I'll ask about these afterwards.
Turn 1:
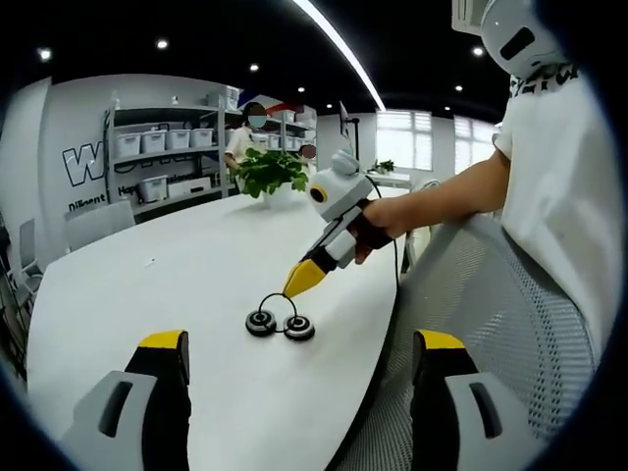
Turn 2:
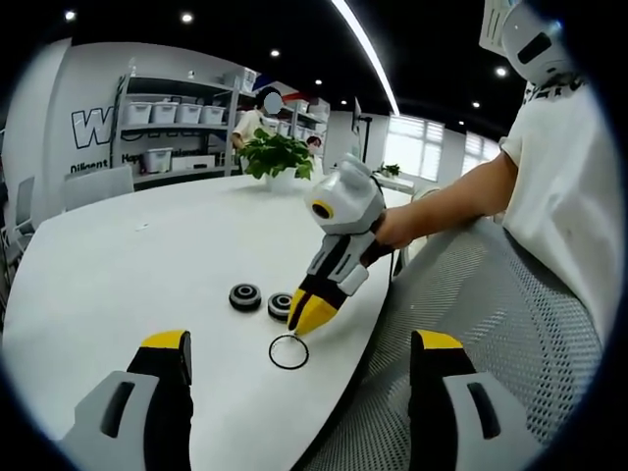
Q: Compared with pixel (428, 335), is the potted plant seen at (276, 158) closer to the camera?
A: no
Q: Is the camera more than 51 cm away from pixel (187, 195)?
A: yes
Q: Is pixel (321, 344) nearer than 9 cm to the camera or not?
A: no
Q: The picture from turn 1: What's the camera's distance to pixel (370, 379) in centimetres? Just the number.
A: 19.7
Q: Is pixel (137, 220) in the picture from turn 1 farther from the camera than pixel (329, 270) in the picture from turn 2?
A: yes
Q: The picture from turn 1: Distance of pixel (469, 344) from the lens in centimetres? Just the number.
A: 12.5
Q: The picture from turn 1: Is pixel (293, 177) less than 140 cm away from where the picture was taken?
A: yes
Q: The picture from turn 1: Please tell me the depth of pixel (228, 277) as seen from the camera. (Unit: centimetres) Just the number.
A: 41.2
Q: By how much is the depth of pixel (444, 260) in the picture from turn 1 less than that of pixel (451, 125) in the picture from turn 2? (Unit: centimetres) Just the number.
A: 378.5
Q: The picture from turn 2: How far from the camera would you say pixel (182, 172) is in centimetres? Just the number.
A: 195.6
